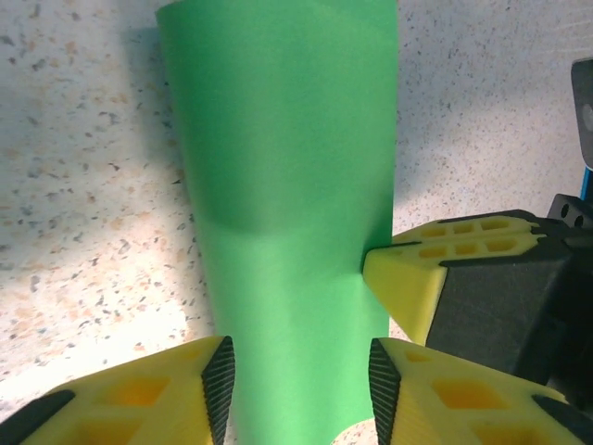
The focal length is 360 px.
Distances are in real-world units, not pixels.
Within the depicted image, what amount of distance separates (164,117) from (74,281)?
62 mm

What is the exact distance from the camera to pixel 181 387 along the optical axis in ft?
0.213

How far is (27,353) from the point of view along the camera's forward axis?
0.368 ft

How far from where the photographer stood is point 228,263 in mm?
128

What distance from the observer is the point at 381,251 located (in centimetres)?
15.1

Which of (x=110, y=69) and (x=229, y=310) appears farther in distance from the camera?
(x=229, y=310)

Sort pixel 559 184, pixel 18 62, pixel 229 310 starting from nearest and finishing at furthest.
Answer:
1. pixel 18 62
2. pixel 229 310
3. pixel 559 184

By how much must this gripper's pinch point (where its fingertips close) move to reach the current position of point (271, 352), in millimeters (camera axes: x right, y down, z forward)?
(-11, 17, 48)

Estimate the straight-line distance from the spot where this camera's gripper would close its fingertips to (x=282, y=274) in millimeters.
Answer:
42

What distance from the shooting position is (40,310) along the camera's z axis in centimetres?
11.2

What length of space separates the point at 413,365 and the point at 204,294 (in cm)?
9.8

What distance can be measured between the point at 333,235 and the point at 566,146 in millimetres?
433

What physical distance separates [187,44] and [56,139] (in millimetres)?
48

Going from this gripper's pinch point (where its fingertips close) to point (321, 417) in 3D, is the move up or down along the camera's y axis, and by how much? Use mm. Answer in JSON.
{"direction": "down", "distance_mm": 56}

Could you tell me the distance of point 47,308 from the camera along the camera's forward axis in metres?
0.113

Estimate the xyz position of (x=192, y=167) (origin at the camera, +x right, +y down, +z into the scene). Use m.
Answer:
(-0.035, -0.018, 0.120)

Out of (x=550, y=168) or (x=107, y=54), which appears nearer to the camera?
(x=107, y=54)

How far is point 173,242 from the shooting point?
13.6 centimetres

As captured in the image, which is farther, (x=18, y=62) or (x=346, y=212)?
(x=346, y=212)

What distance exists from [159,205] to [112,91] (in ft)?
0.131

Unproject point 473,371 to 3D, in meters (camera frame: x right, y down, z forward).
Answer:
(0.035, 0.029, 0.070)

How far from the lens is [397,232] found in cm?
23.1

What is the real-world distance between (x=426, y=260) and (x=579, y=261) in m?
0.047

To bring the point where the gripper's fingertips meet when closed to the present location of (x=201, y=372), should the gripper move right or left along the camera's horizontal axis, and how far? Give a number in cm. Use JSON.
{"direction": "left", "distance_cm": 2.0}

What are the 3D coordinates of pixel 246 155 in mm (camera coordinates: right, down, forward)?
(-16, -21, 114)

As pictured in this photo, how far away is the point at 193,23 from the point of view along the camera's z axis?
100mm

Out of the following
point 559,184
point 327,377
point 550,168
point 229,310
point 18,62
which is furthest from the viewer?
point 559,184
